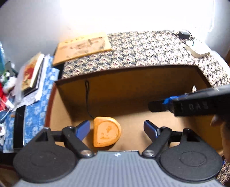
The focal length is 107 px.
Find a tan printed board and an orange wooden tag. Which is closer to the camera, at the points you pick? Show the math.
Tan printed board: at (82, 47), depth ~ 40.2 cm
Orange wooden tag: at (106, 131), depth ~ 20.6 cm
Compare the depths: 20.6 < 40.2
Closer to the camera: orange wooden tag
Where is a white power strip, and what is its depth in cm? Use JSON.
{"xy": [199, 49], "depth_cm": 36.5}
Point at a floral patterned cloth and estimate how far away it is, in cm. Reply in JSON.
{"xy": [151, 50], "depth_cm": 39.5}
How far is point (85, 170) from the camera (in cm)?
4.5
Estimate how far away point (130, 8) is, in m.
0.386
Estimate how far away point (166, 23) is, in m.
0.473
